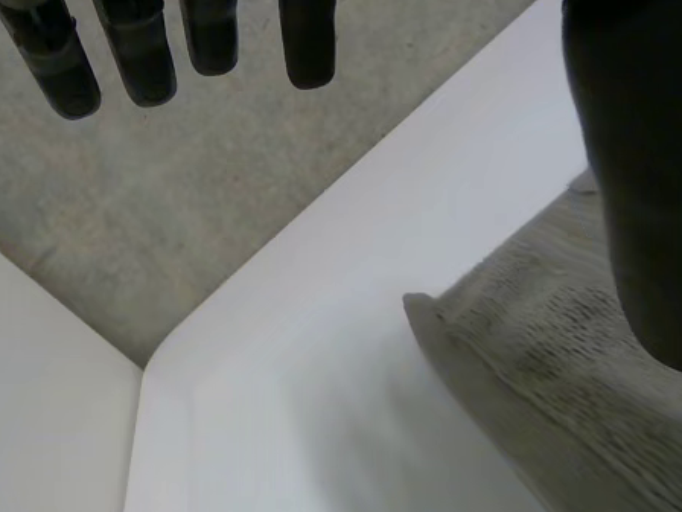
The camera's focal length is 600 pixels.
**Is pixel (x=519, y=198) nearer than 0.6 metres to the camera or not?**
Yes.

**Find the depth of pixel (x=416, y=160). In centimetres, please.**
About 49.2 centimetres.

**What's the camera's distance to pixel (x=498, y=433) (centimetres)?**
About 23.0 centimetres.

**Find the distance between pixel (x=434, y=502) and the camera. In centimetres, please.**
About 22.8 centimetres.

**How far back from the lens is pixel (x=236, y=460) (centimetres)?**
About 34.2 centimetres.

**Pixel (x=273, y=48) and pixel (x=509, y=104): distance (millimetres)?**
About 223 millimetres.

